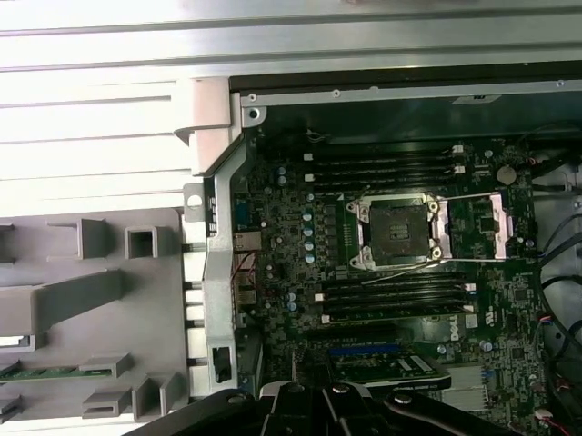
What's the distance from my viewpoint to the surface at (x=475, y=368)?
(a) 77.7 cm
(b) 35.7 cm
(b) 35.7 cm
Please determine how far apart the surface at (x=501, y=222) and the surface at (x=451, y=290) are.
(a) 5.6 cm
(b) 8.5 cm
(b) 8.5 cm
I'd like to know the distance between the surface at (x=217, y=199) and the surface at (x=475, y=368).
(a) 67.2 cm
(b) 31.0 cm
(b) 31.0 cm
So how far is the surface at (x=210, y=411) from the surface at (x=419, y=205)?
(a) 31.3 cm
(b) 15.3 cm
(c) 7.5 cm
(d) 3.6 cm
(a) 31.3 cm
